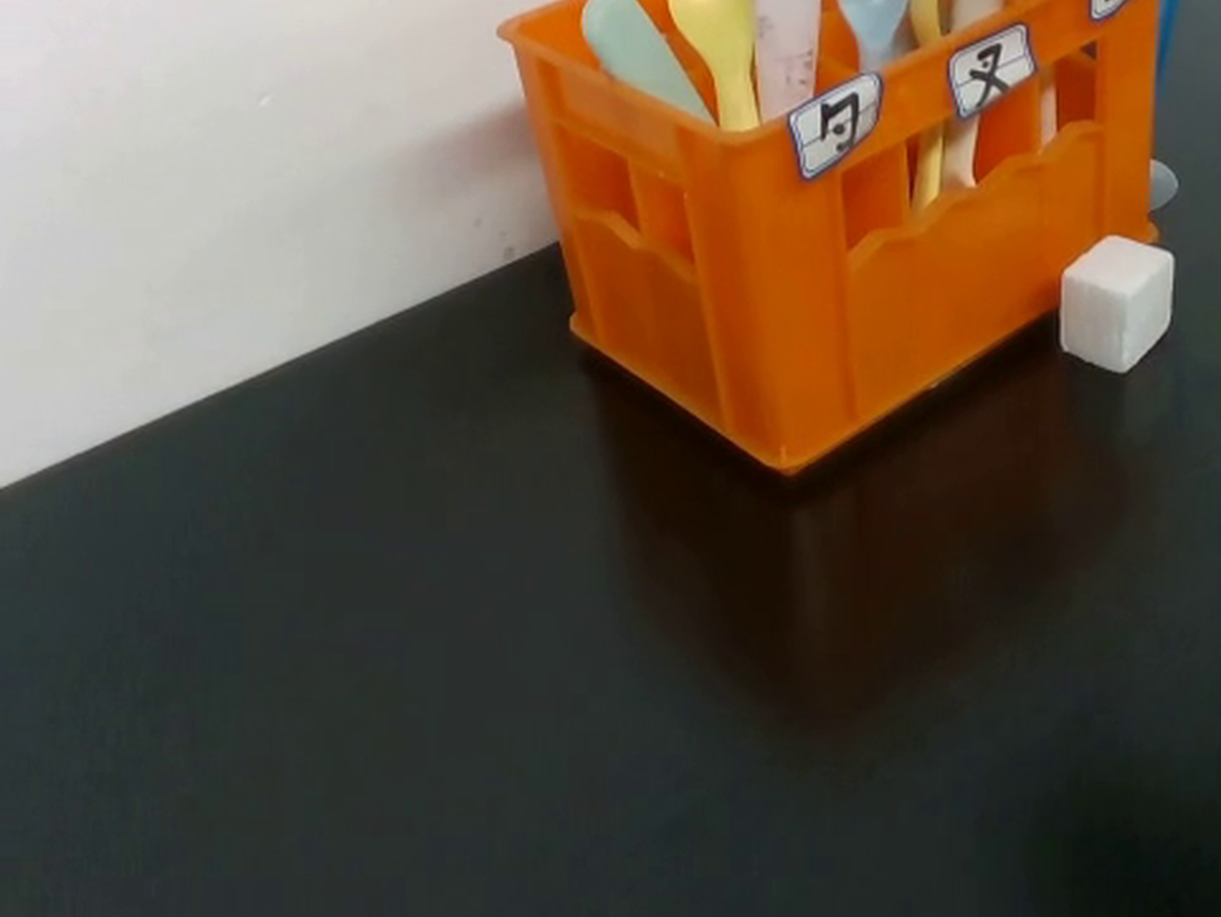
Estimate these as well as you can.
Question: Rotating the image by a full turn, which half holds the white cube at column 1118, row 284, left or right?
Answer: right

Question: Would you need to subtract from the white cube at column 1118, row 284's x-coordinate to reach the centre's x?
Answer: yes

